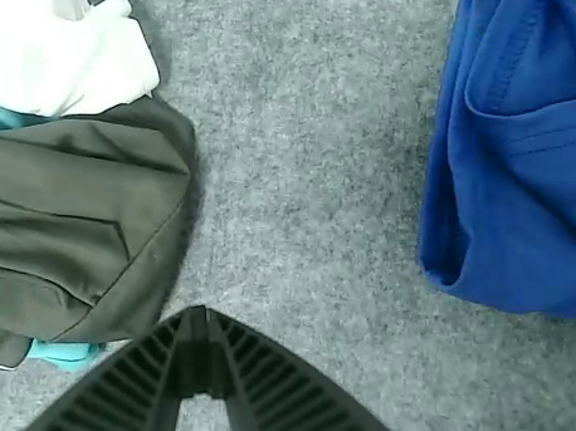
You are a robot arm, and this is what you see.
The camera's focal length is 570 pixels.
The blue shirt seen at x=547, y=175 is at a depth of 220 mm.
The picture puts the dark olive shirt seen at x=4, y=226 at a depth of 210 mm.
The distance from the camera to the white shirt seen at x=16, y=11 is 221 mm.
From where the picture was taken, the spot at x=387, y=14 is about 259 mm away.
